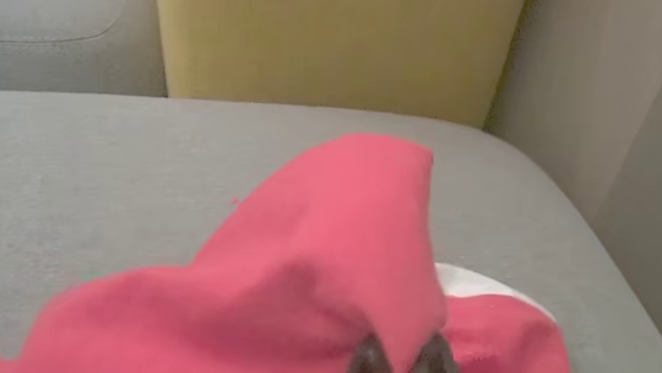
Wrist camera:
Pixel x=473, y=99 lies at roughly 59.4cm from the camera.
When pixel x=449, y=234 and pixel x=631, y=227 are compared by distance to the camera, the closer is pixel x=449, y=234.
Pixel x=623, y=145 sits 43.9cm from the camera.
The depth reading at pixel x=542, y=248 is 37.4cm.
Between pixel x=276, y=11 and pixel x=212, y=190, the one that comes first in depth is pixel x=212, y=190.
